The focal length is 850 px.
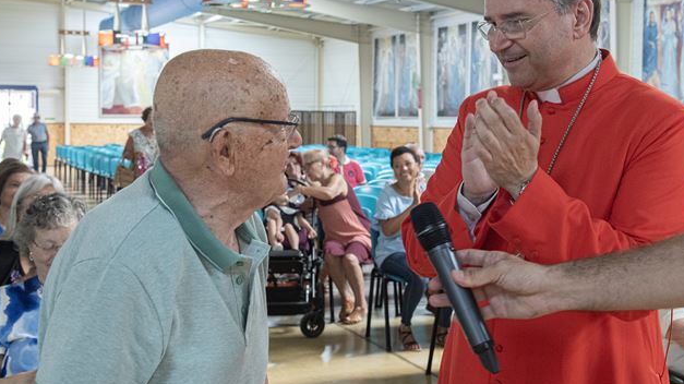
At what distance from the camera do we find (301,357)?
596cm

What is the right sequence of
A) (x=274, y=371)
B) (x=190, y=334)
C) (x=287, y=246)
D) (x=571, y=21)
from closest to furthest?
(x=190, y=334) < (x=571, y=21) < (x=274, y=371) < (x=287, y=246)

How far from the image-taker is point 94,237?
4.07 feet

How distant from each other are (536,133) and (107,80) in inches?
1046

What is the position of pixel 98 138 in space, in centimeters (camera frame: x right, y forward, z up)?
(-754, 2677, 168)

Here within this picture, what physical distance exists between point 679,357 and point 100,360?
9.90 feet

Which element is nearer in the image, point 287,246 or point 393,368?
point 393,368

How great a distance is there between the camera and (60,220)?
9.51 feet

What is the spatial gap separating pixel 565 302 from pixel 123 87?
2683 cm

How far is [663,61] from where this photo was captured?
14008 mm

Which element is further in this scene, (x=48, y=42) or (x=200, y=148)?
(x=48, y=42)

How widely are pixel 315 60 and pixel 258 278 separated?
2702 centimetres

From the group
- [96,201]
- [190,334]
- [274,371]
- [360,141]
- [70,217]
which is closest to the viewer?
[190,334]

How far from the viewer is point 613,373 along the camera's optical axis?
1.56 m

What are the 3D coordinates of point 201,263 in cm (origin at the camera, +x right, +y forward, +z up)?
(-21, 130, -11)

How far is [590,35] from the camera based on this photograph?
1701 mm

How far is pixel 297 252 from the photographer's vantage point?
21.5 ft

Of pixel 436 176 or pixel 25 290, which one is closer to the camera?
pixel 436 176

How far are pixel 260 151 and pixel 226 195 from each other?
0.10 m

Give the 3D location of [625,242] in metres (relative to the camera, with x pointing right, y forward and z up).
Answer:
(0.49, 1.45, -0.09)

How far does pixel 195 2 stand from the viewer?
691 inches

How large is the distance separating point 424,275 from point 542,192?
1.48 feet

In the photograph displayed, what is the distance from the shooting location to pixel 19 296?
115 inches
